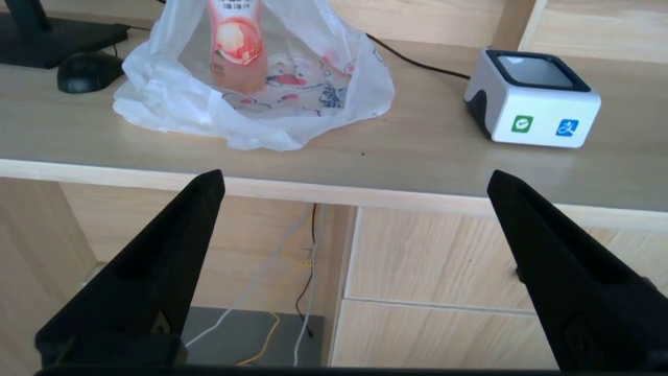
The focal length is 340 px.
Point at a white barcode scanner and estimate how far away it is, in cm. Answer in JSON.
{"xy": [532, 103], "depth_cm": 32.8}
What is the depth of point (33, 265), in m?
0.857
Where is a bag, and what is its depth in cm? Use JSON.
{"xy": [328, 90], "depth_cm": 39.2}
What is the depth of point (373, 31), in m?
0.637
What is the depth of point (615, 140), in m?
0.360
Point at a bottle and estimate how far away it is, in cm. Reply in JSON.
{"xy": [237, 47], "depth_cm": 38.0}
